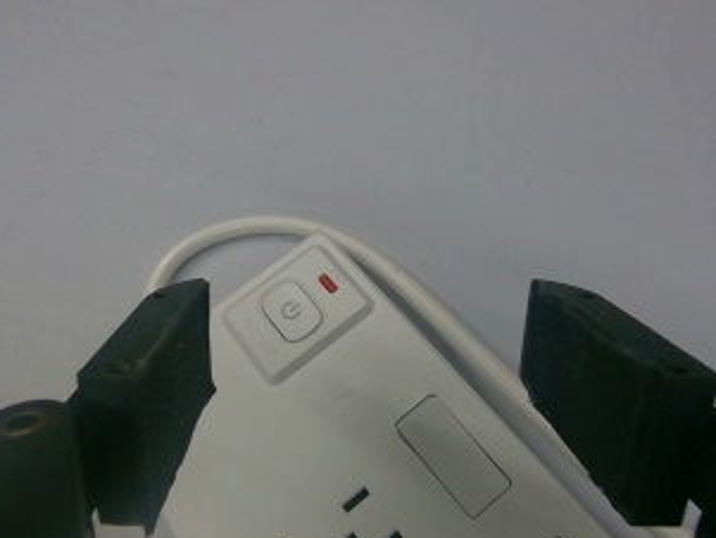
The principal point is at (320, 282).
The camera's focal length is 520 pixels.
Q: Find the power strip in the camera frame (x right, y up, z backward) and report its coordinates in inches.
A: [0.4, -1.9, -5.3]
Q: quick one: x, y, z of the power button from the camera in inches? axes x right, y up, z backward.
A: [-0.3, -0.3, -6.1]
